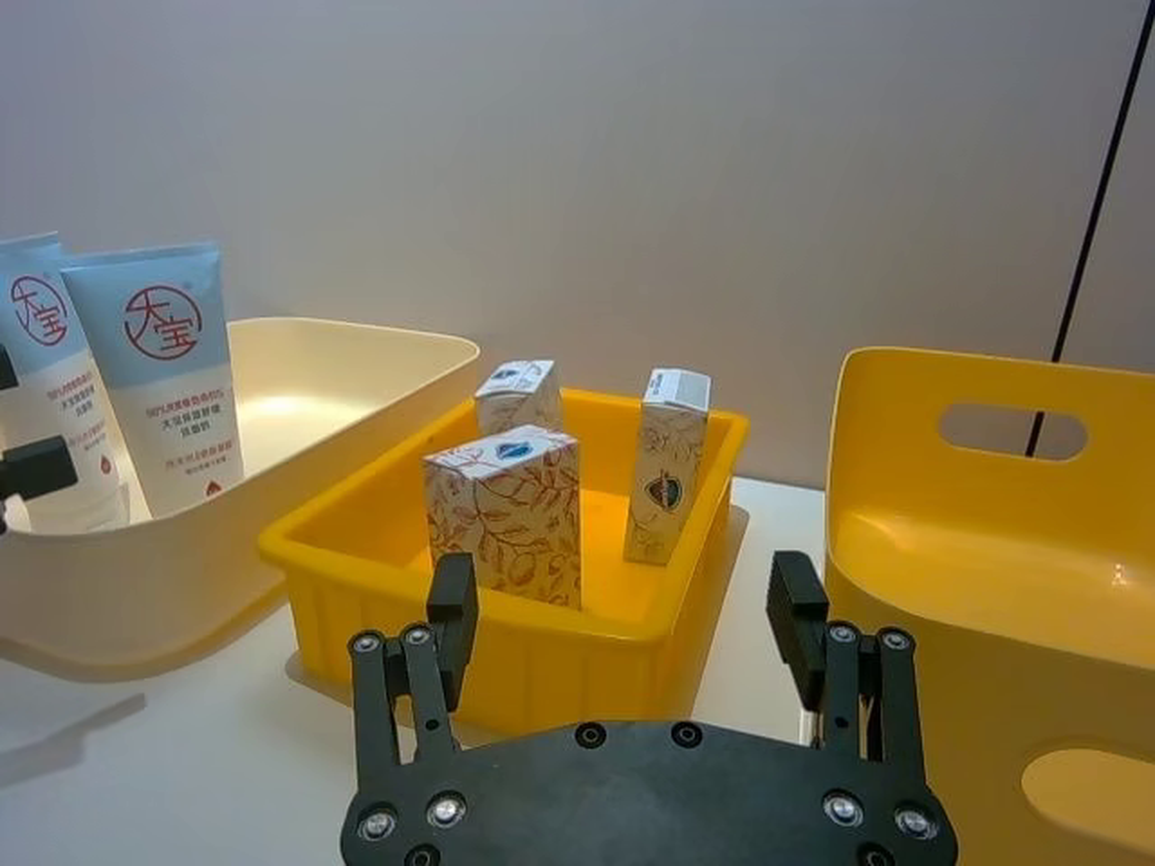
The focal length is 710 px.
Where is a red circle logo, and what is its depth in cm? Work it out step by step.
Pixel: (163, 316)
Opposite edges: (162, 285), (162, 359)
Size in the image = 359 - 285 = 74 px
Physical size ~ 3.8 cm
Distance = focal length * physical size / size in the image = 710 * 3.8 / 74 = 36.5 cm
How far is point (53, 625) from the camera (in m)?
0.308
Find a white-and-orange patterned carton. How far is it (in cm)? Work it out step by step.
Pixel: (502, 497)
Opposite edges: (428, 516), (578, 516)
Size in the image = 578 - 428 = 150 px
Physical size ~ 6.8 cm
Distance = focal length * physical size / size in the image = 710 * 6.8 / 150 = 32.2 cm
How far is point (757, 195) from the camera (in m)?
0.465
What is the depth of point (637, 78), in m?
0.464
